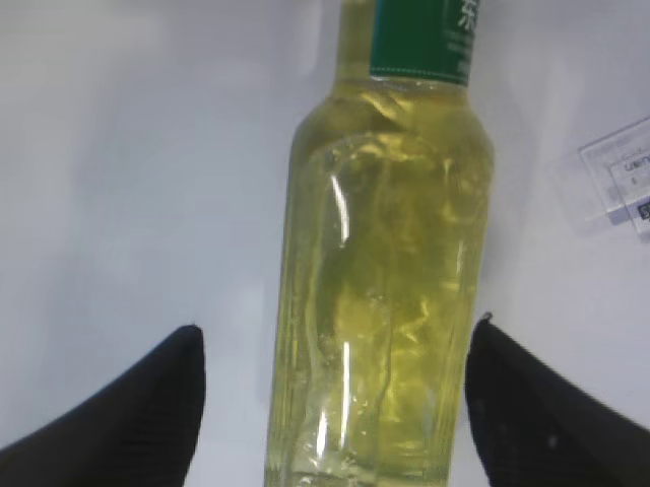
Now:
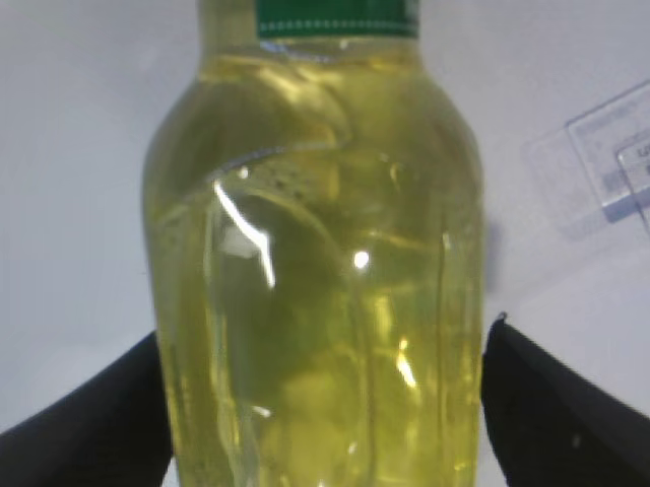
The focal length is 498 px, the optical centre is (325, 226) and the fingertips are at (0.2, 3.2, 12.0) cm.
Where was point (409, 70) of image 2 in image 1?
[457, 103]
